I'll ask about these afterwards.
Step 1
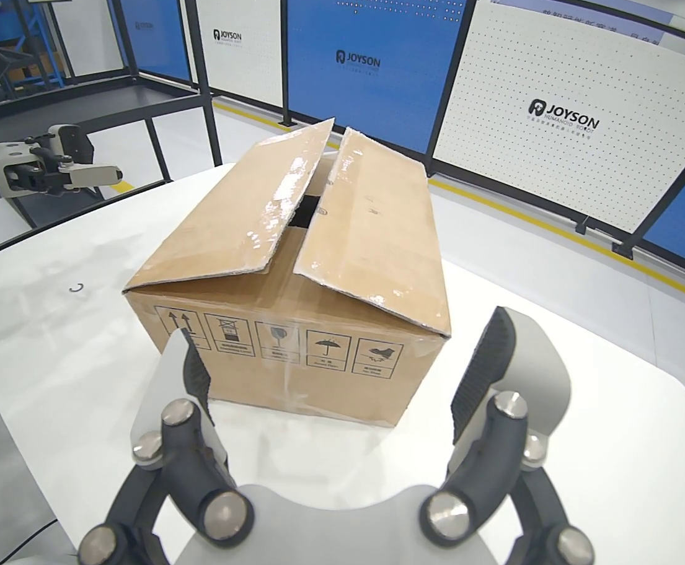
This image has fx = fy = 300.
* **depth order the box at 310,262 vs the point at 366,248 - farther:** The point at 366,248.
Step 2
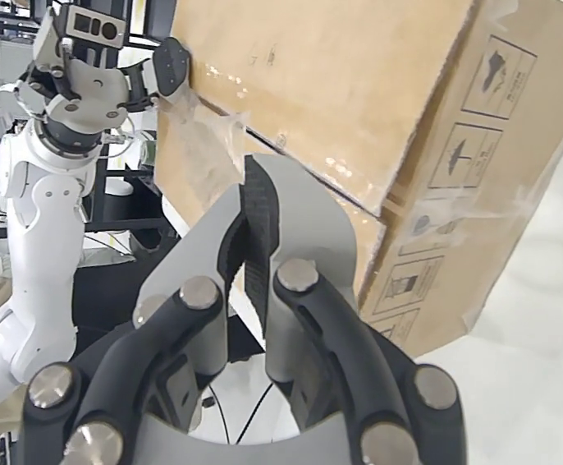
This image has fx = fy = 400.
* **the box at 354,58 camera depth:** 0.2 metres.
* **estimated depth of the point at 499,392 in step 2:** 0.3 metres.
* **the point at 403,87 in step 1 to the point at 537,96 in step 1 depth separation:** 0.4 metres.
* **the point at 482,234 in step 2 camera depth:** 0.3 metres.
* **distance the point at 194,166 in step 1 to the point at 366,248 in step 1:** 2.3 metres.
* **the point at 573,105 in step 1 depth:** 1.7 metres.
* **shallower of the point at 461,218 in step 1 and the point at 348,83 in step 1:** The point at 461,218 in step 1.
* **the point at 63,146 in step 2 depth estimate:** 0.4 metres.
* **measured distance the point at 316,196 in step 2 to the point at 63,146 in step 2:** 0.4 metres.
